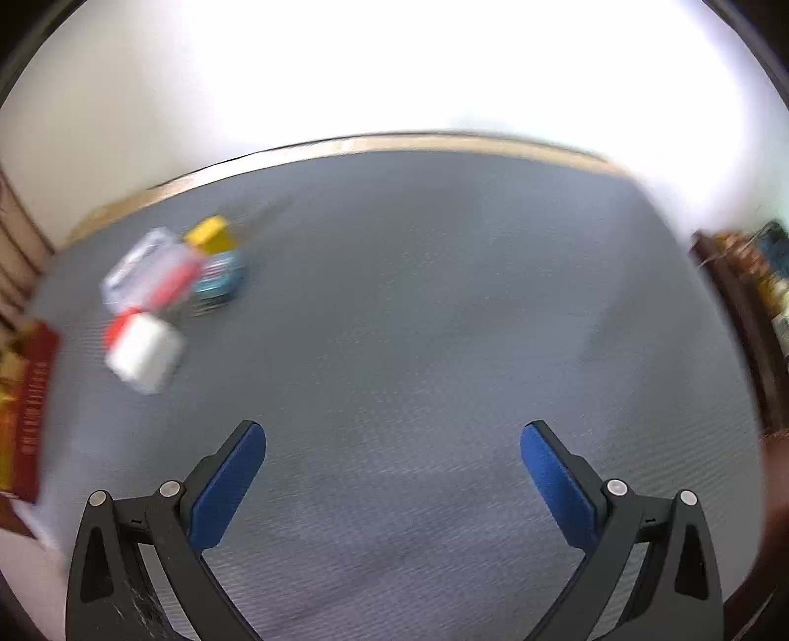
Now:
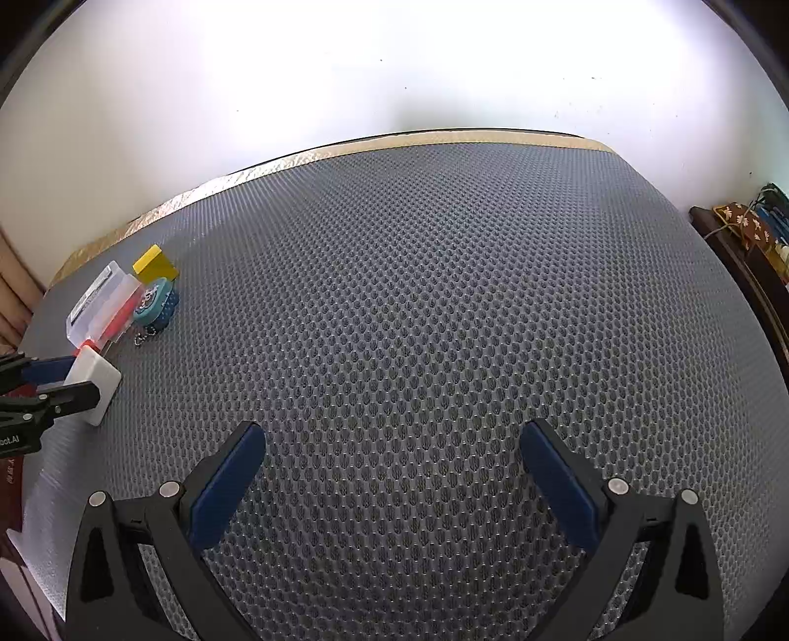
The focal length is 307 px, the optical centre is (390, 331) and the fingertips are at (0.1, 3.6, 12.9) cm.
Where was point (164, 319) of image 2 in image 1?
[233, 293]
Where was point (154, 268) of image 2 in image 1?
[218, 241]
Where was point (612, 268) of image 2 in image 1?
[616, 283]
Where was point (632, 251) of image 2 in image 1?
[635, 269]
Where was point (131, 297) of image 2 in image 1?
[186, 268]
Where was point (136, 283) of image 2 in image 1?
[190, 254]
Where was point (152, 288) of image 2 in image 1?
[220, 261]
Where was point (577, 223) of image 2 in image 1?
[592, 241]
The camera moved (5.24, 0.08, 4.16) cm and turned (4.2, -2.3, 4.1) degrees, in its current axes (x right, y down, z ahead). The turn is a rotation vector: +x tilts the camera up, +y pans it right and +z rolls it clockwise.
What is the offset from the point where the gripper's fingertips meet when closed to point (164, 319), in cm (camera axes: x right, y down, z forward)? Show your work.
Match in image 1: (233, 293)
Lens distortion: too large to triangulate
Depth ≈ 19.1 cm
Right of the camera ≈ -17.6 cm
Down from the camera ≈ -0.9 cm
From the fingertips = (right, down, depth) - fingertips = (-17.6, -0.9, 19.1) - (0.1, 3.6, 12.9) = (-17.7, -4.5, 6.2) cm
Between the fingers? no
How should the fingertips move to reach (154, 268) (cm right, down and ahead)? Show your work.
Match in image 1: (218, 241)
Lens distortion: too large to triangulate
Depth ≈ 20.1 cm
Right of the camera ≈ -20.4 cm
Down from the camera ≈ -5.5 cm
From the fingertips = (right, down, depth) - fingertips = (-20.4, -5.5, 20.1) - (0.1, 3.6, 12.9) = (-20.5, -9.1, 7.2) cm
Between the fingers? no
